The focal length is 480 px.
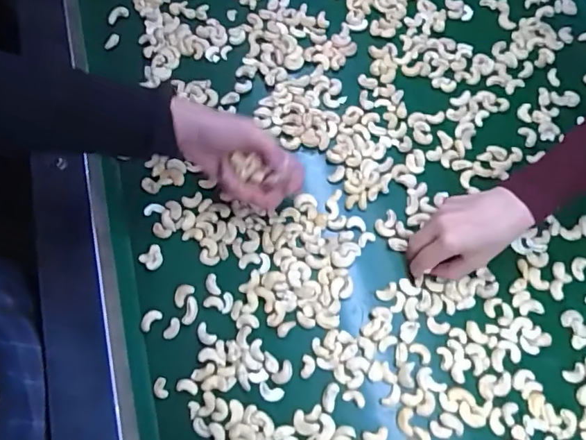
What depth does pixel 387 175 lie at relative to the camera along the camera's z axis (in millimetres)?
548

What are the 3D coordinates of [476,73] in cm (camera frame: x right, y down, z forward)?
(22.8, -18.3, 59.5)

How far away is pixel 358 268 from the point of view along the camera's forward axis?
1.689ft

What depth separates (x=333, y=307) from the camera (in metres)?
0.498

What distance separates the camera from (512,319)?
1.620 ft

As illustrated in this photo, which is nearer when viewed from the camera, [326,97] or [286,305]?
[286,305]

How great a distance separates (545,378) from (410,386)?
0.135m

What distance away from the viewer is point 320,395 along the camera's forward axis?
0.472 meters

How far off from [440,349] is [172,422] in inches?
10.76

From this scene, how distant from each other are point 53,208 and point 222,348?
0.872ft

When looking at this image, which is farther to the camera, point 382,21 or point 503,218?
point 382,21

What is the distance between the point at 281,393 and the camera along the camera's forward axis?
1.560 ft

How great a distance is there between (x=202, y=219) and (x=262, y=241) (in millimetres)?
71

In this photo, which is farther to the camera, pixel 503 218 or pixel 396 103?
pixel 396 103

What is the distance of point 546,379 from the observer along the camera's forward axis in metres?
0.472

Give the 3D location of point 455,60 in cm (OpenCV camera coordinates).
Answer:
(20.3, -19.8, 59.5)

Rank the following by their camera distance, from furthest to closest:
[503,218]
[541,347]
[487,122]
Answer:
[487,122] → [541,347] → [503,218]

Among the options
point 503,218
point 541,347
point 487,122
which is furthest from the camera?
point 487,122

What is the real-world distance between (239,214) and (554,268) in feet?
1.132

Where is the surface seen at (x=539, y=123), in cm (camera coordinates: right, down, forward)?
(29.5, -11.5, 56.9)

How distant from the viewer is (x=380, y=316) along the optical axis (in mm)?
495

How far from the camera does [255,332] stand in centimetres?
49.4

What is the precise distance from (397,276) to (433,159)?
5.82 inches
